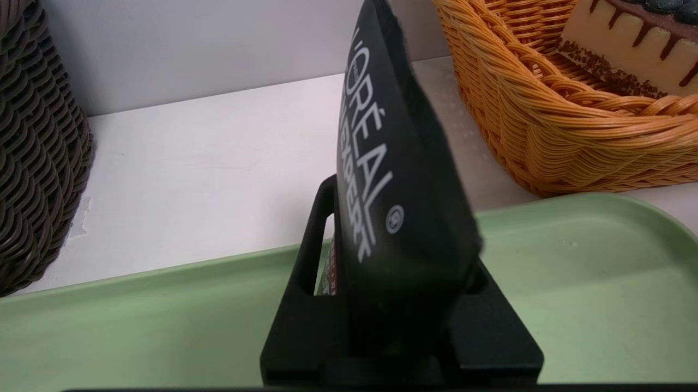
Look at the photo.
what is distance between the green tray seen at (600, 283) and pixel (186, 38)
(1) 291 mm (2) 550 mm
1
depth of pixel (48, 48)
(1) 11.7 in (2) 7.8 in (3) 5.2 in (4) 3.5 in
2
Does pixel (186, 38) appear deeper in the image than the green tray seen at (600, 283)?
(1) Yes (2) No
1
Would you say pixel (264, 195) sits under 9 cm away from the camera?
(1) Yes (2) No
2
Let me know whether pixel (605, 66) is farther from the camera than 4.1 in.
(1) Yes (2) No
1
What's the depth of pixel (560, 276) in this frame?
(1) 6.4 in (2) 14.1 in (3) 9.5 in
1
